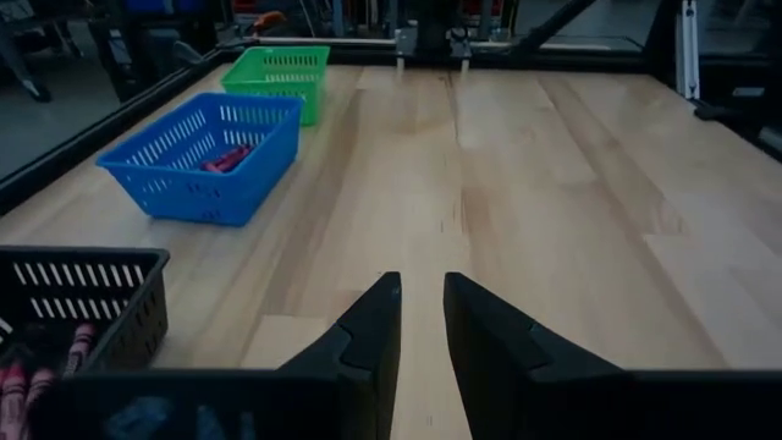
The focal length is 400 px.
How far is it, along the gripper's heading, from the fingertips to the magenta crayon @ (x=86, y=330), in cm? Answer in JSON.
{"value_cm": 9.6}
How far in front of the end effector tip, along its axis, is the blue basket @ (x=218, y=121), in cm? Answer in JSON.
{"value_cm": 32.5}
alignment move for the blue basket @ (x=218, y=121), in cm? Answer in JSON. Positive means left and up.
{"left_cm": 19.4, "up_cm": 1.5}
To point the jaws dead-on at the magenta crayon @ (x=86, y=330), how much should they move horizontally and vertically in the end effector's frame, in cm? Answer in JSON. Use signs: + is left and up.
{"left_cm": 19.0, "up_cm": -8.1}
